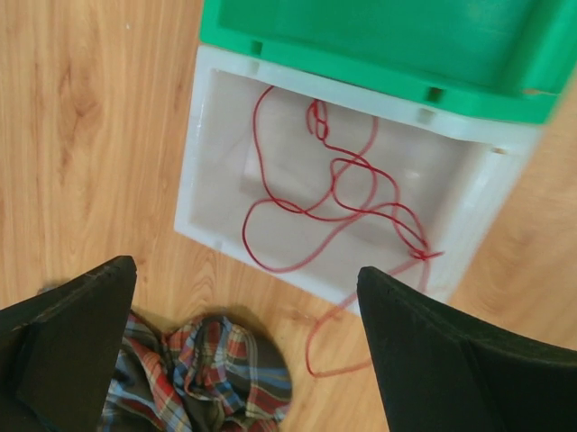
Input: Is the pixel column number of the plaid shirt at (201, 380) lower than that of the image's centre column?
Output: Yes.
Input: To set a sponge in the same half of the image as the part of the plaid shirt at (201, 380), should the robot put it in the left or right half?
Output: Left.
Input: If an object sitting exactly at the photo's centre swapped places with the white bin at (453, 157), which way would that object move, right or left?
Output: Right.
